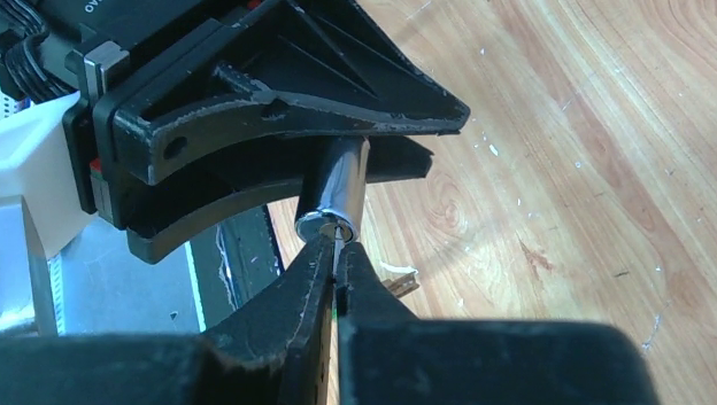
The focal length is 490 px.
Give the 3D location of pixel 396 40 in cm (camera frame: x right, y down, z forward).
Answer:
(3.0, -12.7, 38.4)

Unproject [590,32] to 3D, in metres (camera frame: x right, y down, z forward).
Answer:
(0.137, -0.101, 0.287)

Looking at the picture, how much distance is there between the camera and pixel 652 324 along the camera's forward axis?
0.250 m

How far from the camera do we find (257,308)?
9.4 centimetres

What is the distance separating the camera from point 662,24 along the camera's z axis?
263mm

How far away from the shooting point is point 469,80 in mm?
337

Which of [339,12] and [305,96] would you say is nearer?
[305,96]

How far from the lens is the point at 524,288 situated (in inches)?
11.60

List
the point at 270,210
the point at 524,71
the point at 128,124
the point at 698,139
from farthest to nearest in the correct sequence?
the point at 270,210 > the point at 524,71 > the point at 698,139 > the point at 128,124

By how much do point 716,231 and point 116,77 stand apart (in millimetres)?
265

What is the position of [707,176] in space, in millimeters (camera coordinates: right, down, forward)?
(172, -13, 242)

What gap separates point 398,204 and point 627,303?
6.35 inches

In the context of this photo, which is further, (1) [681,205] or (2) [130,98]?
(1) [681,205]

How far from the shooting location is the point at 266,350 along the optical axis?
2.76 inches

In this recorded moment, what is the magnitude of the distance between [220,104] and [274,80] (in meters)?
0.031

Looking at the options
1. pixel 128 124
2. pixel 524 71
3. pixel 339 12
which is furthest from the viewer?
pixel 524 71

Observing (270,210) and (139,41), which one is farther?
(270,210)

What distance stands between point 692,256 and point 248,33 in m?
0.232

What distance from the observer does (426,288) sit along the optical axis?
33.8cm

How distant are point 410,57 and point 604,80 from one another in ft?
0.471

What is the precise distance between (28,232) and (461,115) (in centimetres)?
14.3

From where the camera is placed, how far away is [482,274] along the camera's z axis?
1.028 ft

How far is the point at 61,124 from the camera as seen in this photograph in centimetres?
13.3
